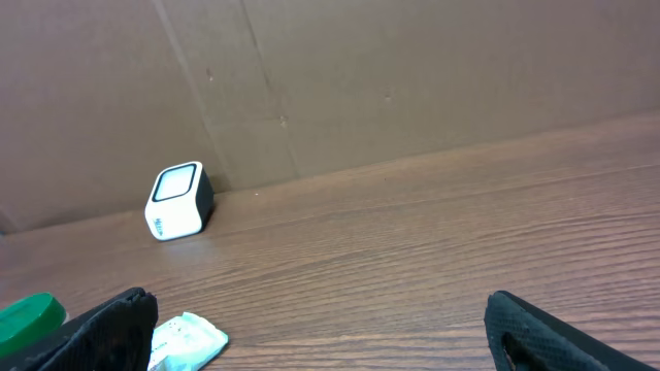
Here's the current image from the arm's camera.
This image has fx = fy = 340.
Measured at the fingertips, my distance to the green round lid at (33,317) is 36 centimetres.
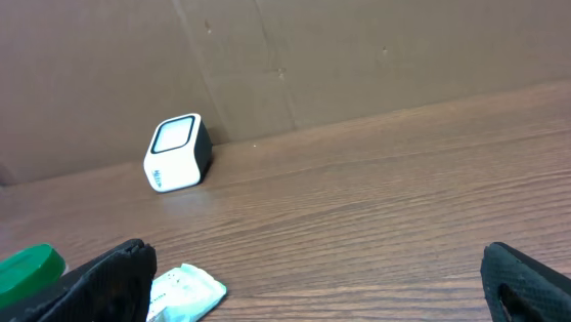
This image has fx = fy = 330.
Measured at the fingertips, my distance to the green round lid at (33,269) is 36 centimetres.
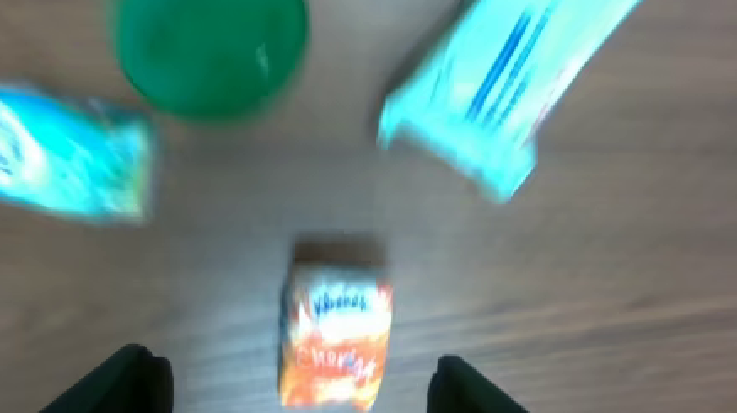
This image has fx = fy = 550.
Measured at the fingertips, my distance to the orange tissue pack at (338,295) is 16 centimetres.
